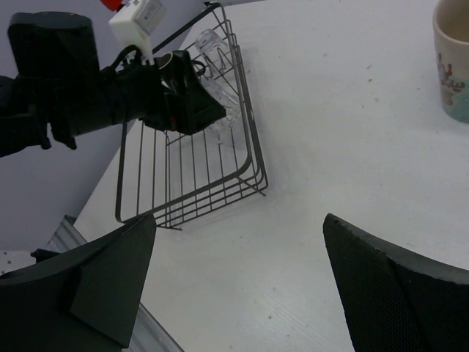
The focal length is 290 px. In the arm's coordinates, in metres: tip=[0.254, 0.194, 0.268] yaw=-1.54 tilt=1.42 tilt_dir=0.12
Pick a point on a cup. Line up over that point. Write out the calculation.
Cup: pixel (451, 12)
Going straight down, the gripper lands at: (354, 286)
Error right in the picture: about 0.163 m
Error up in the picture: about 0.215 m
Picture right, in the arm's axes = (cos(yaw), sin(yaw)) = (cos(-1.54), sin(-1.54)) = (0.031, -1.000)
Picture up, in the arm's axes = (-sin(yaw), cos(yaw)) = (1.000, 0.031)
Move = error right * picture right + error up * picture up = 0.163 * (0.031, -1.000) + 0.215 * (1.000, 0.031) = (0.220, -0.156) m
New position = tip + move = (0.254, 0.194) + (0.220, -0.156) = (0.474, 0.038) m
Length of the move = sqrt(0.220^2 + (-0.156)^2) = 0.270 m
Lined up before moving (within 0.02 m)? 0.270 >= 0.02, so no
